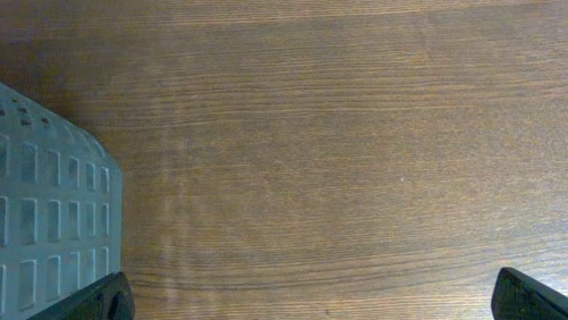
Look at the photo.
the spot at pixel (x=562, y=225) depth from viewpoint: 12.7 inches.
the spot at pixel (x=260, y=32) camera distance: 15.4 inches.
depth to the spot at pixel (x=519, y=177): 13.1 inches.
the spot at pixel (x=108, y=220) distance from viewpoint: 13.2 inches.
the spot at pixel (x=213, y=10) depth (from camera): 15.9 inches.
